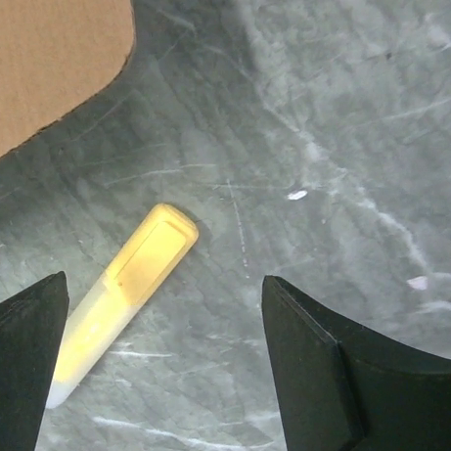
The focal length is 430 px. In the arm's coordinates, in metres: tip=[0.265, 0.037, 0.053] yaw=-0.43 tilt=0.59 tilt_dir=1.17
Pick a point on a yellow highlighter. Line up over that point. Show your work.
Yellow highlighter: at (165, 235)
Spot straight below the gripper: (169, 253)
Error right in the image ≈ -0.002 m
Error up in the image ≈ 0.008 m
Image right, in the arm's axes = (cos(yaw), sin(yaw)) = (cos(-0.43), sin(-0.43)) = (0.909, -0.417)
Image up, in the arm's axes = (-sin(yaw), cos(yaw)) = (0.417, 0.909)
Move = error right * image right + error up * image up = -0.002 * (0.909, -0.417) + 0.008 * (0.417, 0.909) = (0.002, 0.008) m
Goal = tip + move = (0.265, 0.037) + (0.002, 0.008) = (0.267, 0.045) m
Distance to move = sqrt(0.002^2 + 0.008^2) = 0.008 m
Lined up before moving (within 0.02 m)? 0.008 < 0.02, so yes
